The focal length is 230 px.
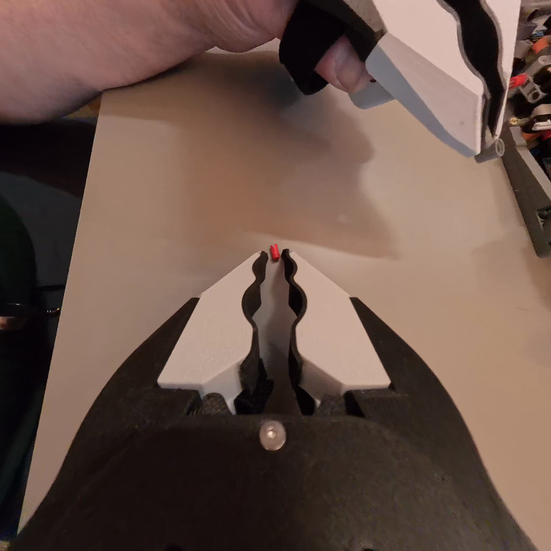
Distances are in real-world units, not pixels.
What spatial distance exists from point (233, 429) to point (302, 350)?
30 millimetres

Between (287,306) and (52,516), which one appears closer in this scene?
(52,516)

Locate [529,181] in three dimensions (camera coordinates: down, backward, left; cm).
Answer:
(-6.4, -15.7, -17.3)

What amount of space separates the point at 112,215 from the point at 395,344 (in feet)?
0.617

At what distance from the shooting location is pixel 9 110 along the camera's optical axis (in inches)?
7.51

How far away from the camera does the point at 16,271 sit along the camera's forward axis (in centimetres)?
18.6

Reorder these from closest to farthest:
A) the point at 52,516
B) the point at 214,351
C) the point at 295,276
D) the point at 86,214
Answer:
1. the point at 52,516
2. the point at 214,351
3. the point at 295,276
4. the point at 86,214

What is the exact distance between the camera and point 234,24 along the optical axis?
13.2cm

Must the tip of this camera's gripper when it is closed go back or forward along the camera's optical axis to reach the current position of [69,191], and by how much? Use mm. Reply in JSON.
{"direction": "forward", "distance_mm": 79}

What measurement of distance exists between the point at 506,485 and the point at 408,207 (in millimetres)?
171

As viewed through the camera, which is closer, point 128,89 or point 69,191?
point 128,89

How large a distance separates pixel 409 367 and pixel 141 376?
0.253 feet

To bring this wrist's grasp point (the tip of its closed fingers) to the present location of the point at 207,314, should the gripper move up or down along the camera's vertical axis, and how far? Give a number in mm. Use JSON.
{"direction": "down", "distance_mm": 29}

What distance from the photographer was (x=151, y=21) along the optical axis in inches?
6.13

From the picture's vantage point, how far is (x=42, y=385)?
0.591ft

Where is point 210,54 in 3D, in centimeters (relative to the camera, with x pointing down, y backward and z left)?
(-19.1, -20.0, 5.6)

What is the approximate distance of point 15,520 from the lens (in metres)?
0.200

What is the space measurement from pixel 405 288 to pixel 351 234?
50 millimetres

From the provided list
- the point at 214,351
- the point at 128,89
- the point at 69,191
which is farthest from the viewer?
the point at 69,191

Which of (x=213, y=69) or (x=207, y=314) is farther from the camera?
(x=213, y=69)

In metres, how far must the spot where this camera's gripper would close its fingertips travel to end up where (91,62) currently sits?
0.199

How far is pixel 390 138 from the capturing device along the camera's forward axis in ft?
0.580

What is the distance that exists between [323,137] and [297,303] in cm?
14.2

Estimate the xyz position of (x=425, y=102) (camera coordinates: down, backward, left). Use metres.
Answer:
(-0.070, -0.093, -0.061)

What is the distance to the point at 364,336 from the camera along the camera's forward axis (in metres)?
0.078

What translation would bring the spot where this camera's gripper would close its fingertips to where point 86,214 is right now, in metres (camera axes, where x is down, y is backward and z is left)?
(-0.028, -0.010, 0.133)

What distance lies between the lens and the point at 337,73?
0.108 metres
